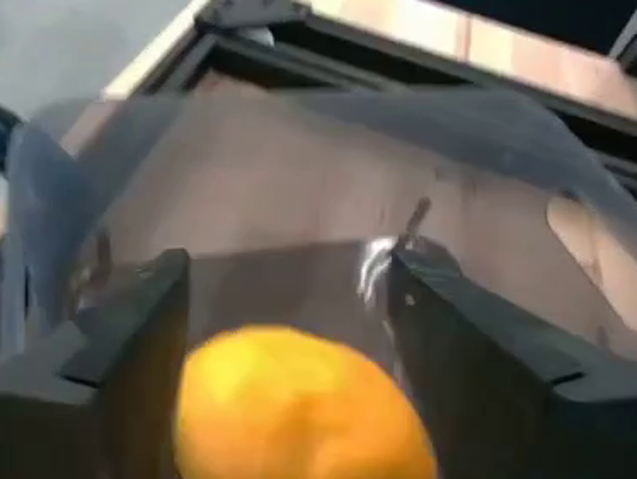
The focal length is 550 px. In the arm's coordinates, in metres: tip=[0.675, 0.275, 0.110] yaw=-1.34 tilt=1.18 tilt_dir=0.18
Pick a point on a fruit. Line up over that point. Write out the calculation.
Fruit: at (304, 403)
Going straight down, the gripper lands at: (262, 396)
Offset right in the picture ~ 0.012 m
Offset up in the picture ~ 0.000 m
Picture right, in the arm's axes = (cos(yaw), sin(yaw)) = (cos(-1.34), sin(-1.34)) = (0.229, -0.973)
Picture up, in the arm's axes = (-sin(yaw), cos(yaw)) = (0.973, 0.229)
Move = offset right * picture right + offset up * picture up = 0.012 * (0.229, -0.973) + 0.000 * (0.973, 0.229) = (0.003, -0.012) m
Target = tip + move = (0.675, 0.275) + (0.003, -0.012) = (0.678, 0.263) m
Length of the move = sqrt(0.003**2 + (-0.012)**2) = 0.012 m
Lined up already (within 0.02 m)? 0.012 < 0.02, so yes
